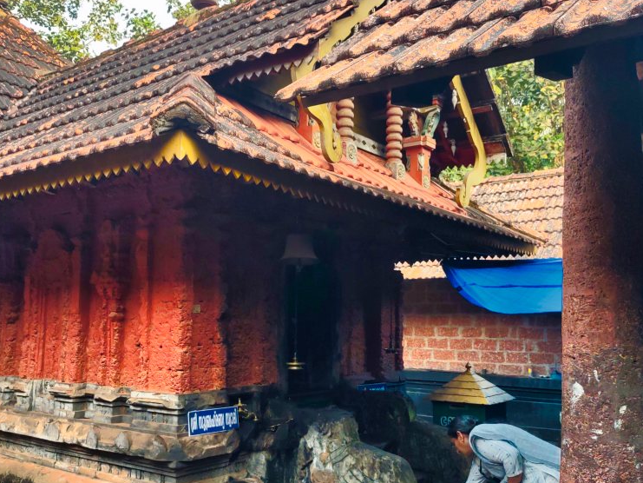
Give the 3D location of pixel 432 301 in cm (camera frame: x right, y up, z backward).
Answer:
(180, -98, -1092)

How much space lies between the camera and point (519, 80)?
18153mm

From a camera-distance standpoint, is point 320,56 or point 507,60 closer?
point 507,60

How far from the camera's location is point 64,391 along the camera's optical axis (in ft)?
18.4

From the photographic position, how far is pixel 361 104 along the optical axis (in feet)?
25.9

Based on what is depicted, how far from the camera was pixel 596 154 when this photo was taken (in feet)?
9.18

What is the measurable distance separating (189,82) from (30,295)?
302cm

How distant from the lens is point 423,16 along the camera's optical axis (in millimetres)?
3252

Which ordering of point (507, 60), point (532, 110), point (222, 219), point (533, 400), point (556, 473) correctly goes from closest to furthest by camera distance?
point (507, 60) < point (556, 473) < point (222, 219) < point (533, 400) < point (532, 110)

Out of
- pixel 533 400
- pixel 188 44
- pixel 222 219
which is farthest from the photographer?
pixel 533 400

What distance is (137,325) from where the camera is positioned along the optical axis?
541cm

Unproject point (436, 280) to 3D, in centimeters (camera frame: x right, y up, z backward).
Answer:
(184, -63, -1081)

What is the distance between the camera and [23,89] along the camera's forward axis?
834 cm

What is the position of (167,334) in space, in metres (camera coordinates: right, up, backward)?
(-1.18, -0.72, -5.08)

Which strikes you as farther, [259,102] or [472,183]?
[472,183]

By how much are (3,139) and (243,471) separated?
409 centimetres

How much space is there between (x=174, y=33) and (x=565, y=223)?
6.08m

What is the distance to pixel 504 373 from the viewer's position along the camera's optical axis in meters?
10.2

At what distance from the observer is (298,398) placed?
6.40 m

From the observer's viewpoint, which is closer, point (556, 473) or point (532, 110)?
point (556, 473)

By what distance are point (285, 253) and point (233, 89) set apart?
147cm

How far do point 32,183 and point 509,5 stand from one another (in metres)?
3.66

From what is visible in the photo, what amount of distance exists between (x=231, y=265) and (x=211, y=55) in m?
1.97
